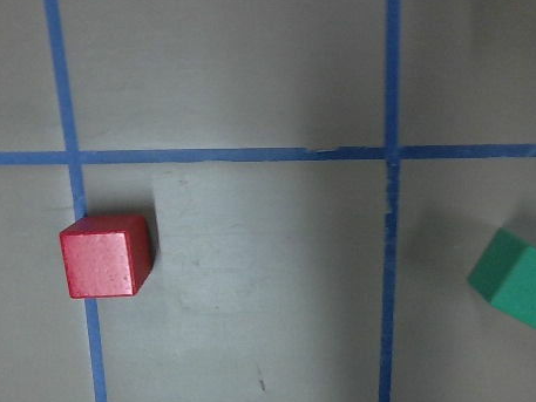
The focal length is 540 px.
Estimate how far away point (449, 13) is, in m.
0.378
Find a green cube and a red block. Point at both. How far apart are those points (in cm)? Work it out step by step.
Green cube: at (523, 283), depth ≈ 37.4 cm
Red block: at (104, 247), depth ≈ 37.8 cm
Gap in the image plane ≈ 29.0 cm
Depth gap = 37.8 − 37.4 = 0.4 cm
Distance = √(gap in the image plane² + depth gap²) = √(29.0² + 0.4²) = 29.0 cm
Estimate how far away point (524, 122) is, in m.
0.396
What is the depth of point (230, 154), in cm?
40.8
